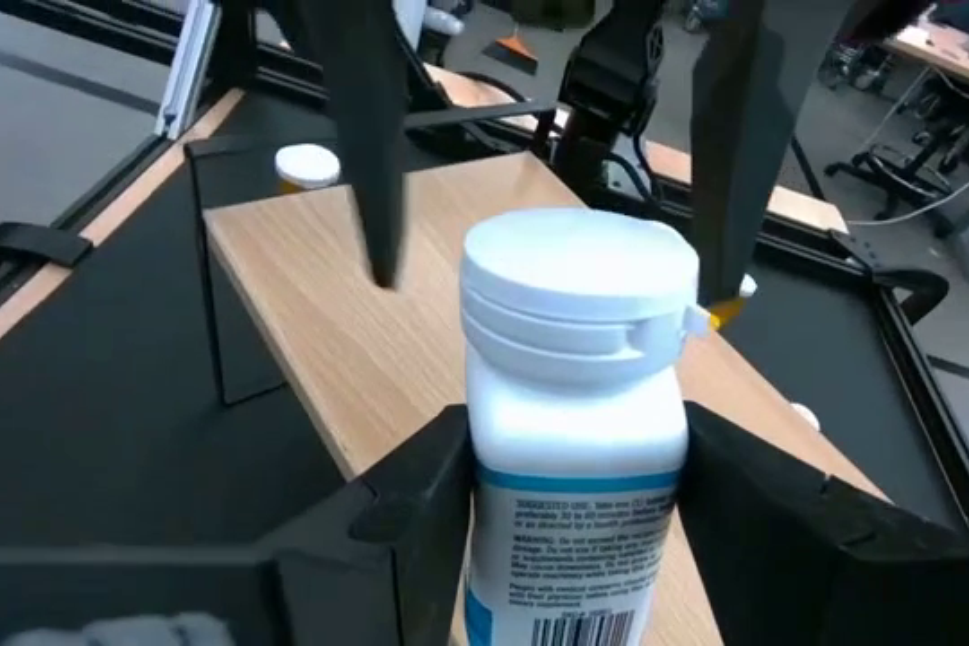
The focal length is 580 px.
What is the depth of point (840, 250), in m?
0.676
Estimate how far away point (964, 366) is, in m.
2.151
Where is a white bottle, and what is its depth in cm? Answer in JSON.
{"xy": [578, 275], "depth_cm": 8.5}
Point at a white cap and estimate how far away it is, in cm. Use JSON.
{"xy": [584, 313], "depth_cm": 8.3}
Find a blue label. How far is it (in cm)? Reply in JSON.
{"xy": [528, 483], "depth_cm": 8.6}
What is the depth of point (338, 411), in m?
0.209
